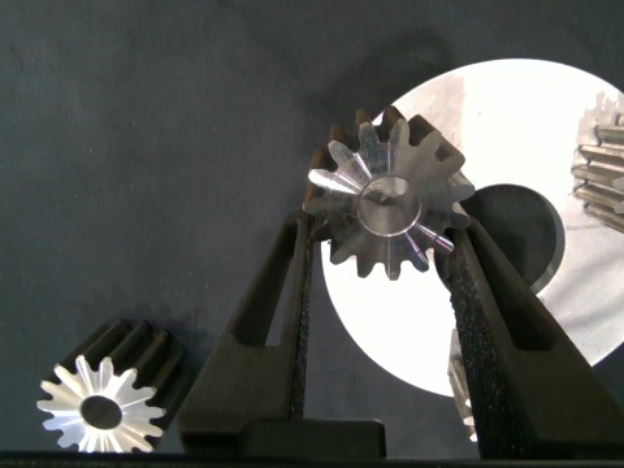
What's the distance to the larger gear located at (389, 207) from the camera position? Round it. 10 cm
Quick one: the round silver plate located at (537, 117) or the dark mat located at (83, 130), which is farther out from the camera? the dark mat
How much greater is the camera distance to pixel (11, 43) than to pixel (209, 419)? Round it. 10 cm
